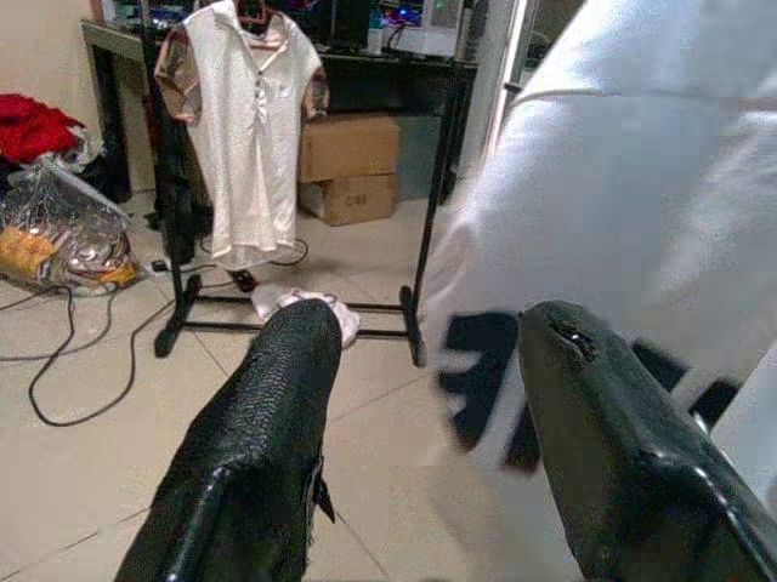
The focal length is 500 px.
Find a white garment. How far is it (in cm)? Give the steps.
Pixel: (244, 133)
Opposite edges: (251, 37), (259, 262)
Size in the image = √((259 - 251)² + (262 - 37)²) = 225 px
Actual size ≈ 55.3 cm
Depth = focal length · actual size / size in the image = 500 · 55.3 / 225 = 122.9 cm
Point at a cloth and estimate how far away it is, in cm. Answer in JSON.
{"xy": [271, 297], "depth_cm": 155.0}
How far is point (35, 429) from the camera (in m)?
1.02
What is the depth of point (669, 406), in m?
0.06
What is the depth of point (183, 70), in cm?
103.7
